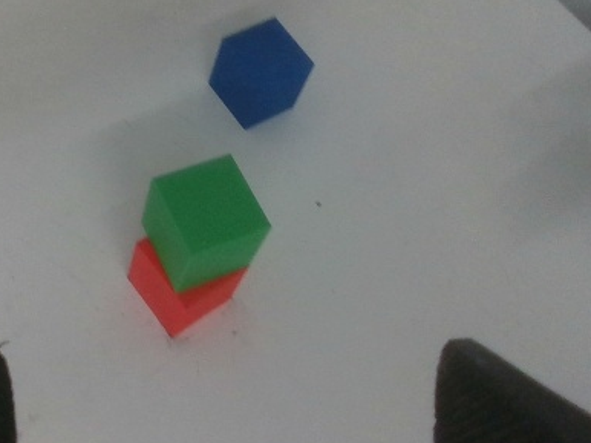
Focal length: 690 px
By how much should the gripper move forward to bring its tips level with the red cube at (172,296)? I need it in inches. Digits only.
10.7
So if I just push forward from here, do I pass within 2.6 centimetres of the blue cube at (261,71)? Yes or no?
no
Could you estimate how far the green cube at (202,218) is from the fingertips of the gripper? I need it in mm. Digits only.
253
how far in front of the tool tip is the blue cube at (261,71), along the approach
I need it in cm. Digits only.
41.6
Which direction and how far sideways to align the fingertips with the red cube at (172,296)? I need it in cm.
1.9 to the left
